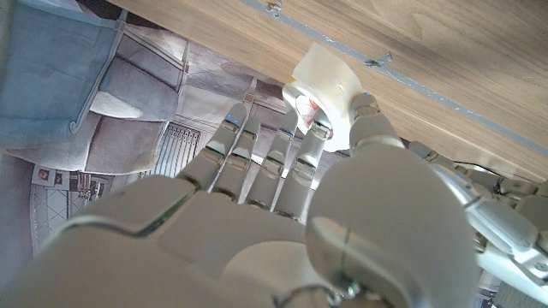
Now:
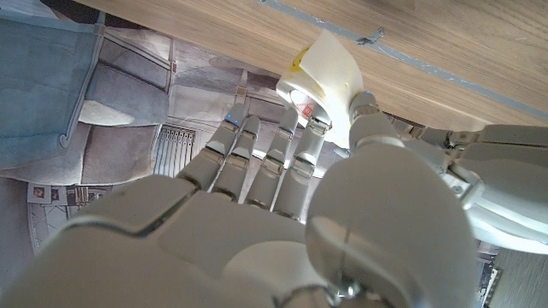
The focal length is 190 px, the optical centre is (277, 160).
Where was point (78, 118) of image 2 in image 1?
[89, 107]
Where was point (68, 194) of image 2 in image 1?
[71, 180]
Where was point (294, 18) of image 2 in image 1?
[305, 34]
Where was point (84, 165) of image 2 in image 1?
[89, 153]
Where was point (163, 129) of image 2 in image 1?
[170, 126]
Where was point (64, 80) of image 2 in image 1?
[81, 70]
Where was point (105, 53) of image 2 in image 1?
[123, 48]
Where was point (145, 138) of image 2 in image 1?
[151, 133]
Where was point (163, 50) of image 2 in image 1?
[178, 50]
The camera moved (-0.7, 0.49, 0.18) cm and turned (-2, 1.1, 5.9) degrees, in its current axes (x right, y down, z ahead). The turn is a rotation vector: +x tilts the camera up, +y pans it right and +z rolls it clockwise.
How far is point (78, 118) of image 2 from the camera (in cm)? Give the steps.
Same point in image 1: (89, 107)
Lens distortion: small
Corrected for the turn = (89, 107) rotated by (2, -1.1, -5.9) degrees = (75, 119)
Disparity in x = 75 - 78 = -3 px, too small to triangulate
Estimated depth ≈ 47.6 cm
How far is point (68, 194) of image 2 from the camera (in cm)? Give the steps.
Same point in image 1: (71, 180)
Lens distortion: small
Corrected for the turn = (71, 180) rotated by (2, -1.1, -5.9) degrees = (67, 195)
Disparity in x = 67 - 68 = -1 px, too small to triangulate
Estimated depth ≈ 51.5 cm
